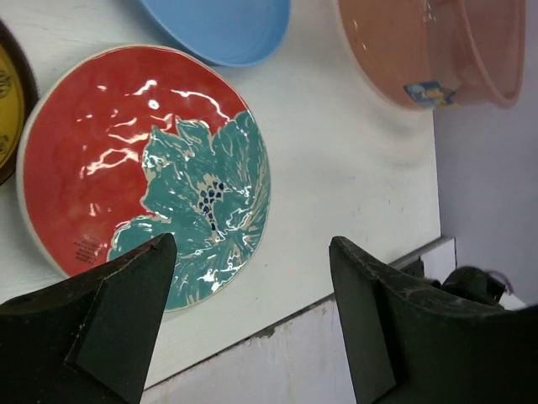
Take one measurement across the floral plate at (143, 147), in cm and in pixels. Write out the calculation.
True size ≈ 21.1 cm
Edges: (24, 128), (267, 214)
Apparent size = sqrt((267 - 24)^2 + (214 - 128)^2) = 258 px
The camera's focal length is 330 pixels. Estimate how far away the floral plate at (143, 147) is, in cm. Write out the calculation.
Distance from the camera = focal length * true size / apparent size = 330 * 21.1 / 258 = 27.0 cm
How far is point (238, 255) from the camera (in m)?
0.316
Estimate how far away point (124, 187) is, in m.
0.258
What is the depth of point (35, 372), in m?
0.064
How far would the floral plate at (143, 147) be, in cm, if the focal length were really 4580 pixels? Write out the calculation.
Distance from the camera = focal length * true size / apparent size = 4580 * 21.1 / 258 = 374.6 cm
